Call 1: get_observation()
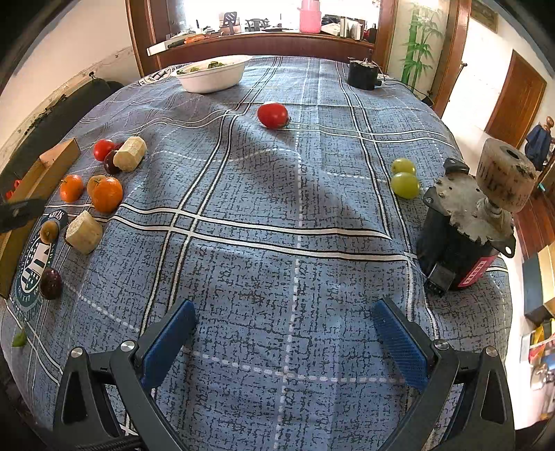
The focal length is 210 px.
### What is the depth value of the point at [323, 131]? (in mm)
209 millimeters

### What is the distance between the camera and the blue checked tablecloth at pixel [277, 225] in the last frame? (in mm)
141 millimeters

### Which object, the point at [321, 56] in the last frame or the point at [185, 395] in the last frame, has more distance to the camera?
the point at [321, 56] in the last frame

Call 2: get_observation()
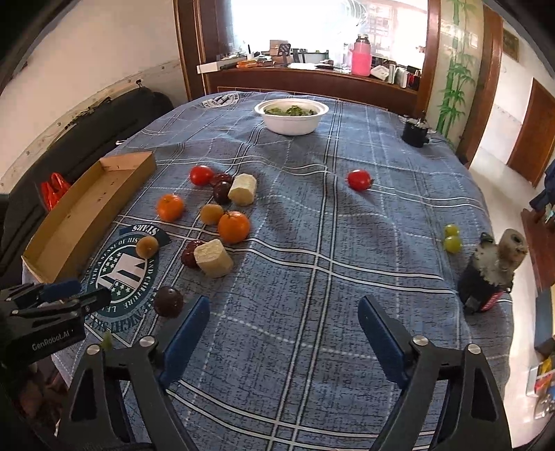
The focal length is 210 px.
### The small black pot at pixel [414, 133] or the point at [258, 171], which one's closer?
the point at [258, 171]

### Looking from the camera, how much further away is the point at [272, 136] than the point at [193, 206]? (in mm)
103 millimeters

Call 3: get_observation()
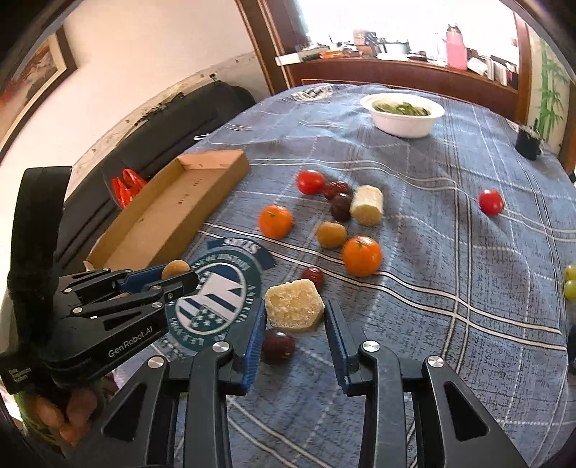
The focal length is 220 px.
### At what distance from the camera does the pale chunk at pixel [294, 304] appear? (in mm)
113 millimeters

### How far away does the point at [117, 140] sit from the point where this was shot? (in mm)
963 millimeters

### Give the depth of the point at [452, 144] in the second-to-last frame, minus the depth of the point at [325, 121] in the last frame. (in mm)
266 millimeters

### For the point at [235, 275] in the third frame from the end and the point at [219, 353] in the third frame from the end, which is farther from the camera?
the point at [235, 275] in the third frame from the end

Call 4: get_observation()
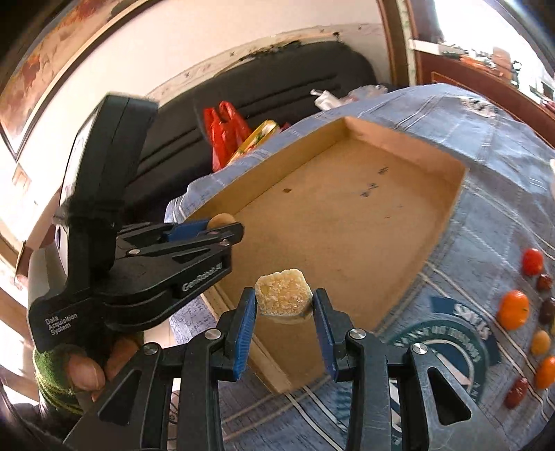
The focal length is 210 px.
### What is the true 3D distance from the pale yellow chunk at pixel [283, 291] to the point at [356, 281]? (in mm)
91 millimeters

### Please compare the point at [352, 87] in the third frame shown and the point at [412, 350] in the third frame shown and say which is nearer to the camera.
the point at [412, 350] in the third frame shown

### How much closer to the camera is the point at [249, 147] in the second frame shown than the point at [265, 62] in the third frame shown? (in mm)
762 millimeters

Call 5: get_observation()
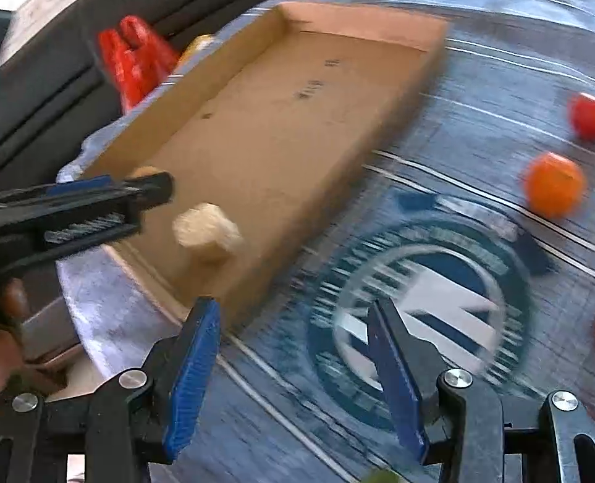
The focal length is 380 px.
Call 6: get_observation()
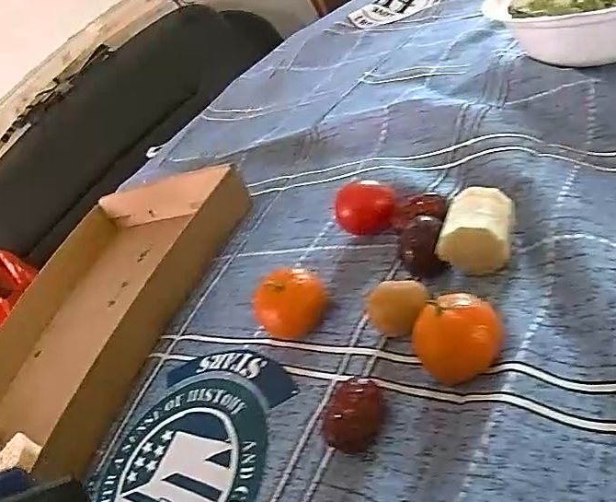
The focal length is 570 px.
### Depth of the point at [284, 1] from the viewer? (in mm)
1706 millimeters

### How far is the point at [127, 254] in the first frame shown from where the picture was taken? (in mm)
126 millimeters

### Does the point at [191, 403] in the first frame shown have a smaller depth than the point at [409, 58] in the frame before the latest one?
yes

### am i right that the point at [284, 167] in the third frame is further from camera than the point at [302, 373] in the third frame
yes

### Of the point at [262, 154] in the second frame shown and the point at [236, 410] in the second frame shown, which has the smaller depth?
the point at [236, 410] in the second frame shown

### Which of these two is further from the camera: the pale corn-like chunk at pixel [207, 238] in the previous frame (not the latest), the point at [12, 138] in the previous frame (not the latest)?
the point at [12, 138] in the previous frame (not the latest)

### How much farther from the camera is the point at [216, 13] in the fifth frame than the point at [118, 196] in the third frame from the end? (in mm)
960 millimeters

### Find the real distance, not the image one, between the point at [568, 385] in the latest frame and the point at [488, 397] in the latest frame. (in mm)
30 millimeters

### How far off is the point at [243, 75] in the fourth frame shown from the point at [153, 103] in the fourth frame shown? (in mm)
1137 millimeters

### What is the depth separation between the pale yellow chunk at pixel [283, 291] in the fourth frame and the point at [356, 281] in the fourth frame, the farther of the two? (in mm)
63 millimeters

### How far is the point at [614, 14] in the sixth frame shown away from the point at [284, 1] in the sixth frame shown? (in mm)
1566 millimeters

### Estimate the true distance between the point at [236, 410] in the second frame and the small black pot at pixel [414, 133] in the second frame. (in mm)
549 millimeters

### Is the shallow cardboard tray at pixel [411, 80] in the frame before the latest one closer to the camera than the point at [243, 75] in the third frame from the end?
yes

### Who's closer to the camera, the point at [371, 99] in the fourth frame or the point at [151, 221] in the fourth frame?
the point at [371, 99] in the fourth frame

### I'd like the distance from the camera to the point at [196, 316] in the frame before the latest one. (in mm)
105 millimeters

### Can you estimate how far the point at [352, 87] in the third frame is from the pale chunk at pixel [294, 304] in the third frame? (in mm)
691 millimeters

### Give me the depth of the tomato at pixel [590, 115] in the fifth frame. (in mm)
180 millimeters

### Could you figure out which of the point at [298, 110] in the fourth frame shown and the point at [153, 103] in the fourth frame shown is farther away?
the point at [298, 110] in the fourth frame shown

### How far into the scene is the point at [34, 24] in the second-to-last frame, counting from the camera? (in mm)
987 millimeters

